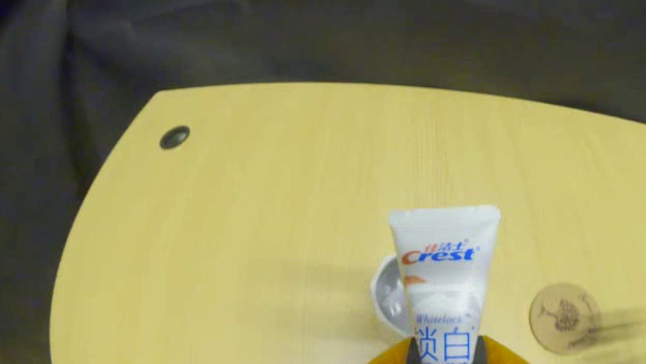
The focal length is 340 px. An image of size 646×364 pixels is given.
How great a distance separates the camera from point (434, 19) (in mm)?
493

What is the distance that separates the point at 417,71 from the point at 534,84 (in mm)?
236

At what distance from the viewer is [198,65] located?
69.6cm

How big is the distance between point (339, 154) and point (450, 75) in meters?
0.289

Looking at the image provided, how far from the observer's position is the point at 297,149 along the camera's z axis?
51.9cm

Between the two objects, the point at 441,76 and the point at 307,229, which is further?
the point at 441,76

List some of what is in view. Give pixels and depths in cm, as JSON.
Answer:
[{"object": "toothpaste", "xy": [443, 282], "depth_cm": 10.4}]

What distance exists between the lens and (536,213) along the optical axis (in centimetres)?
39.0

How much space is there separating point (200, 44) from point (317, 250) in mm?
583

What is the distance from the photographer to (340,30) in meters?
0.565

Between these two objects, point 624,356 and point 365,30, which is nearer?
point 624,356

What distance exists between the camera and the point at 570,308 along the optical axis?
289 millimetres

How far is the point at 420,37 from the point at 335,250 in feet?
1.449

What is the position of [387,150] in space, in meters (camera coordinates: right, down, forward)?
(0.098, -0.055, 0.498)

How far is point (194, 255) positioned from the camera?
0.413 metres

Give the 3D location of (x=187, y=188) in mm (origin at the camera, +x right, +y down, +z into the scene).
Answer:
(-220, 7, 495)

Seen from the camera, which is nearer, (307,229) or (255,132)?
(307,229)

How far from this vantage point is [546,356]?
0.262m
